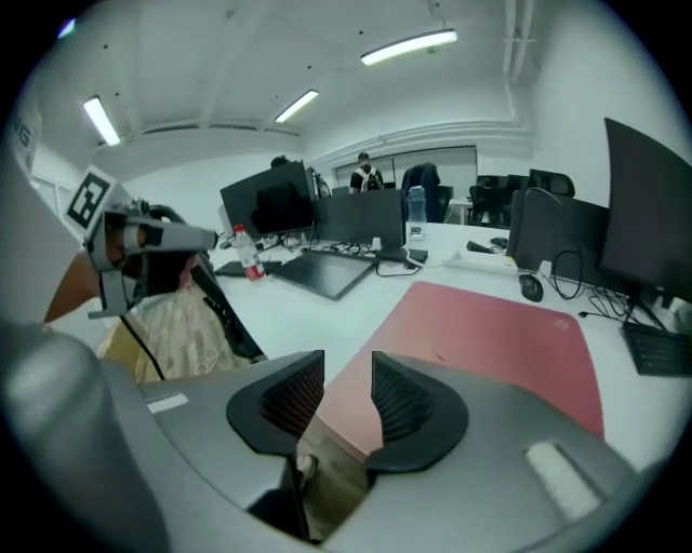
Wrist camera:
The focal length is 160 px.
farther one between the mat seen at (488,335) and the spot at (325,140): spot at (325,140)
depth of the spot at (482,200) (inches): 69.4
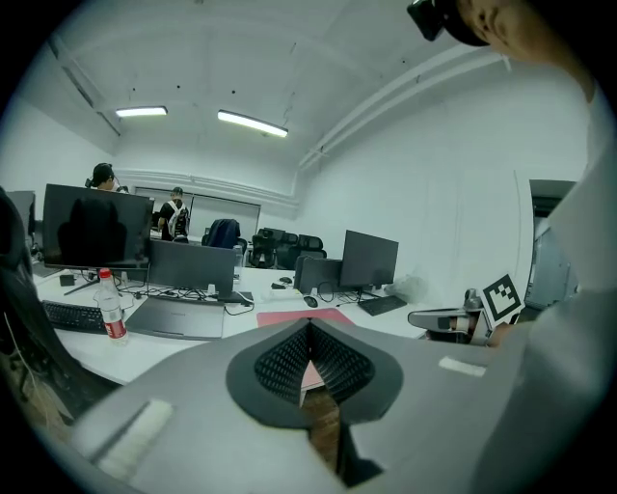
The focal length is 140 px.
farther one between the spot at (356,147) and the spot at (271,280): spot at (356,147)
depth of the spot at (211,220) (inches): 128.4
